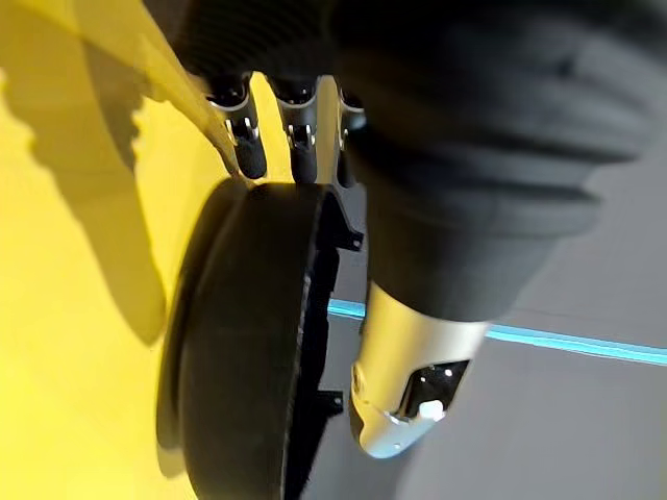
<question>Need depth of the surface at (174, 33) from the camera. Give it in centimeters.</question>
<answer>Roughly 6.5cm from the viewpoint.</answer>
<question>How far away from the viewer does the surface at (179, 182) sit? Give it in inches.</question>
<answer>The depth is 4.1in.</answer>
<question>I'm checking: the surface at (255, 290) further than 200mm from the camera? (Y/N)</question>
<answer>N.</answer>
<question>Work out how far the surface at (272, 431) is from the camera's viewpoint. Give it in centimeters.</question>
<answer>10.4cm.</answer>
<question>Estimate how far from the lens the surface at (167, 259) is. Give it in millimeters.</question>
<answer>I'd estimate 103mm.</answer>
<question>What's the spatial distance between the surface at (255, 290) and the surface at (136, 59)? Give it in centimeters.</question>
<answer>Approximately 7.0cm.</answer>
